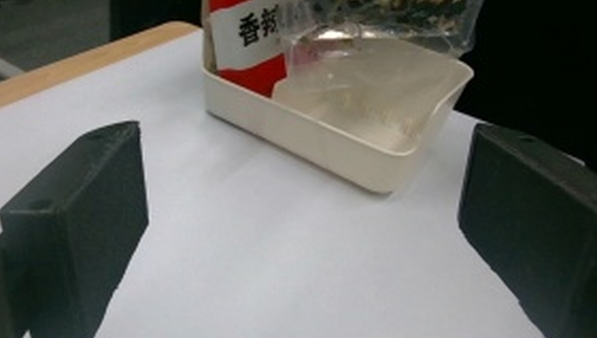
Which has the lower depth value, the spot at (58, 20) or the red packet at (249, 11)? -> The red packet at (249, 11).
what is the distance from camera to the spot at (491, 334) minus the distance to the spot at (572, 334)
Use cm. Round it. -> 23 centimeters.
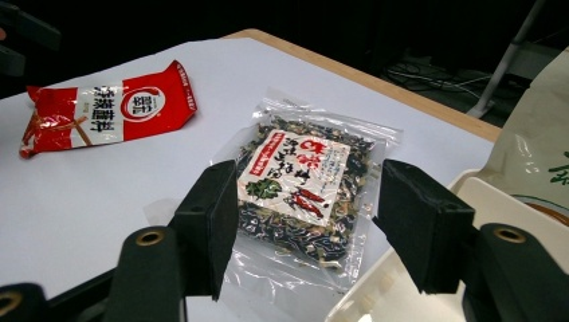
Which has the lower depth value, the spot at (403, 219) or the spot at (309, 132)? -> The spot at (403, 219).
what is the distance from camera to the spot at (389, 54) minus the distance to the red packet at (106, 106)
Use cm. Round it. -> 142 centimeters.
